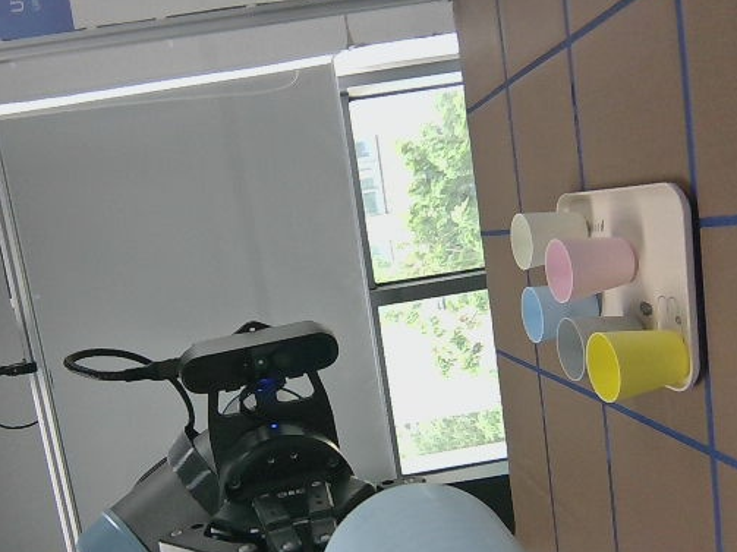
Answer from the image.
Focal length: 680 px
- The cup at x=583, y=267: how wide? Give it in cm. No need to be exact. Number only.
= 6
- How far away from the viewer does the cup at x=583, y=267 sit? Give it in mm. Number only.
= 770
